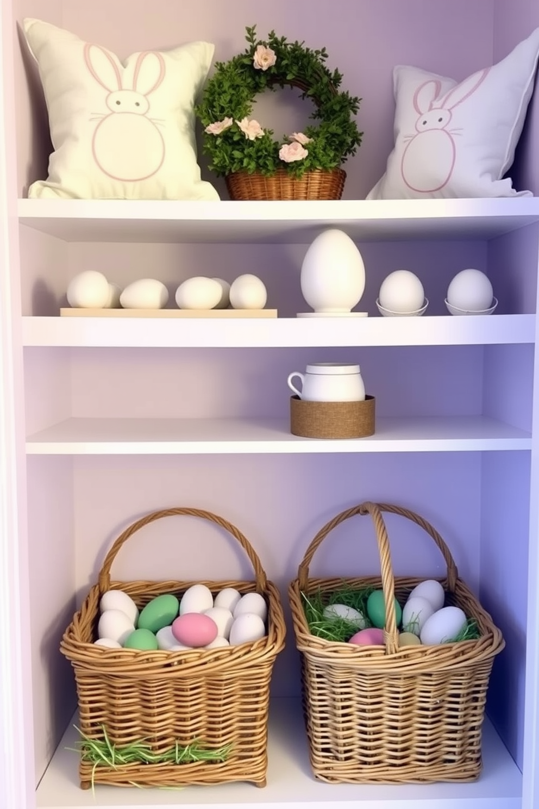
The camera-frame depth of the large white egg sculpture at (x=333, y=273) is 5 ft.
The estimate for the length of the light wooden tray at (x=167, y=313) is 1 ft.
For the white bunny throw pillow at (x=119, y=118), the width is 1 ft.
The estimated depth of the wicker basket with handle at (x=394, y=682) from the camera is 5 ft.
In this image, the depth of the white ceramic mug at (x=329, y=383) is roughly 5 ft.
